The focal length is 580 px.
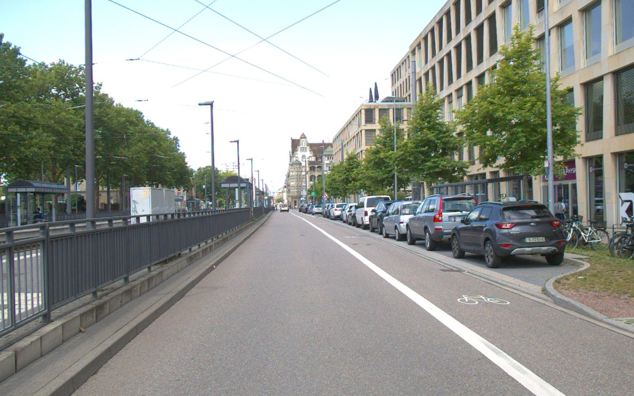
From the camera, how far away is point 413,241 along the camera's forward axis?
2186 centimetres

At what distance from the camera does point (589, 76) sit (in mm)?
29807

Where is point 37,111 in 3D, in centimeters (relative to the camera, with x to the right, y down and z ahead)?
(-2632, -773, 5451)

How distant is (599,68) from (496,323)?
25904mm

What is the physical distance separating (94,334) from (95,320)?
0.69 meters

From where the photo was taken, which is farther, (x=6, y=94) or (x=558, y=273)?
(x=6, y=94)

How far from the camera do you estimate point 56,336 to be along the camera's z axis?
5541 mm

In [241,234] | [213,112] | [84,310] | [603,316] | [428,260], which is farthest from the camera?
[241,234]

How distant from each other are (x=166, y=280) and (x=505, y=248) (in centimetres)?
770

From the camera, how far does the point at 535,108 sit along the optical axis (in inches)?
814

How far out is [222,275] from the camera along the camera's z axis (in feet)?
39.8

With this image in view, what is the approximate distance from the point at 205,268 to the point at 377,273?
3.65m

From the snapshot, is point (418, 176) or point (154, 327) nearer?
point (154, 327)

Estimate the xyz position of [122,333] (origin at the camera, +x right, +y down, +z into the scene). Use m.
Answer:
(-2.04, 1.35, 6.03)

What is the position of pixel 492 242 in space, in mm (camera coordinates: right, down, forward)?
(4166, 993, 13730)

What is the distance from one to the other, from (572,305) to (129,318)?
244 inches

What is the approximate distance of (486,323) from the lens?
7.16 m

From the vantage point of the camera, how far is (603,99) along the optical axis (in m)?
28.6

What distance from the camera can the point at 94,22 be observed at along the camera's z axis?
7744mm

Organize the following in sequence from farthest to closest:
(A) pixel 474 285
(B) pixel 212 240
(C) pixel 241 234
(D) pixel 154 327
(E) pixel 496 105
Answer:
(C) pixel 241 234, (E) pixel 496 105, (B) pixel 212 240, (A) pixel 474 285, (D) pixel 154 327

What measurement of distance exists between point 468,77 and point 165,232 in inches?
1631

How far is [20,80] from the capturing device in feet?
173

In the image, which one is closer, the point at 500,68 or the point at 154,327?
the point at 154,327
